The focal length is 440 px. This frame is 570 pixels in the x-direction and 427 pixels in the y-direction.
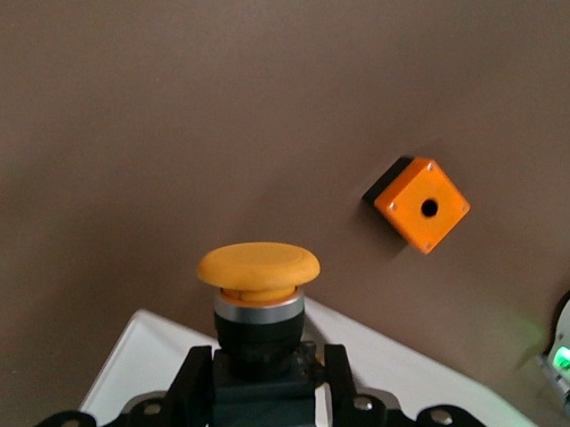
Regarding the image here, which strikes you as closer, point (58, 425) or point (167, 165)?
point (58, 425)

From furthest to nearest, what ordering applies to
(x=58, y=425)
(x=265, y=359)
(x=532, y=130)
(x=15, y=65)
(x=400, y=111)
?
(x=532, y=130) > (x=400, y=111) > (x=15, y=65) > (x=265, y=359) > (x=58, y=425)

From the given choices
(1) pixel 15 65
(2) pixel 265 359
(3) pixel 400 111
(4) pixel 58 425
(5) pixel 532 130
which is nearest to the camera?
(4) pixel 58 425

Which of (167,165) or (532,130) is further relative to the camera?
(532,130)

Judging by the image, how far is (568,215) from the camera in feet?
1.952

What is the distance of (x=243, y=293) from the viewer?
136mm

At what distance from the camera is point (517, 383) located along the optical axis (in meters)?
0.641

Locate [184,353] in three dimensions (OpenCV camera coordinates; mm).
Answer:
(-60, 84, 264)

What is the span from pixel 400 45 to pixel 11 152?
41.3cm

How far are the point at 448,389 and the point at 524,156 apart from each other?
318 millimetres

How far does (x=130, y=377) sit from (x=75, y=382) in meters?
0.273

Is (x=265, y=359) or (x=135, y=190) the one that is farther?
(x=135, y=190)

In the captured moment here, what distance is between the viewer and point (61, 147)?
42.5 cm

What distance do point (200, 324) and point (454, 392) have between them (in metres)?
0.346

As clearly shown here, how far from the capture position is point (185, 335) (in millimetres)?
262

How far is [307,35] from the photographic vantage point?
45.6 cm

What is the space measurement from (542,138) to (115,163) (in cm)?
51.9

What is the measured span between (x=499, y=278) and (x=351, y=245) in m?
0.228

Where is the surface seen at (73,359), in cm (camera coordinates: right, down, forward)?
(-22.6, 15.6, 47.2)

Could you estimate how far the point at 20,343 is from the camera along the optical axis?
45.5 centimetres

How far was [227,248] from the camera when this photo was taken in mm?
152

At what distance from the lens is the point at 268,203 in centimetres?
48.7

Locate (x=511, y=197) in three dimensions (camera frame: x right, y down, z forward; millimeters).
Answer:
(297, -21, 565)
